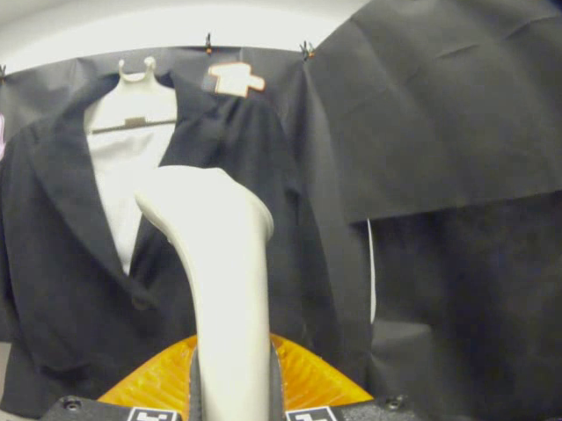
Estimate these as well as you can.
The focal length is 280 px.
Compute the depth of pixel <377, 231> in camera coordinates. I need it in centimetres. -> About 90.2 centimetres from the camera.
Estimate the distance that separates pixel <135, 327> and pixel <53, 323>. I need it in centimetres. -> The distance is about 10.7 centimetres.
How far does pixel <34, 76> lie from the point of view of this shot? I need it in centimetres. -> Roughly 56.5 centimetres.
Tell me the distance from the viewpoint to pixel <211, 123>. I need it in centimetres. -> It's 31.9 centimetres away.
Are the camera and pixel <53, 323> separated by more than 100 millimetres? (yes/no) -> yes
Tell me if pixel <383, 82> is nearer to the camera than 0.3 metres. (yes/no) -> no
